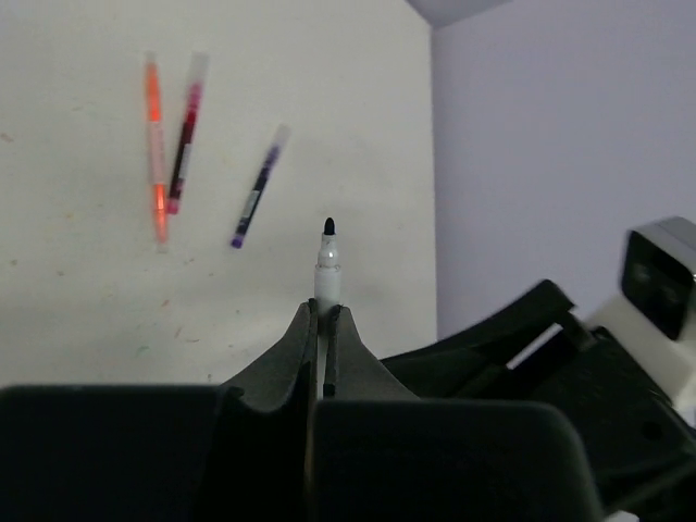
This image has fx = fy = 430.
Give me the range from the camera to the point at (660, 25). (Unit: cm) 58.2
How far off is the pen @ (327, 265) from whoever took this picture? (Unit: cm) 13.9
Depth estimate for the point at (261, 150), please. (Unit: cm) 42.0
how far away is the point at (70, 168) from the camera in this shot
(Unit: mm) 283
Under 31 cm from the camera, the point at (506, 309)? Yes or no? yes
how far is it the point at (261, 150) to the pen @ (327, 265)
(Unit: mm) 312
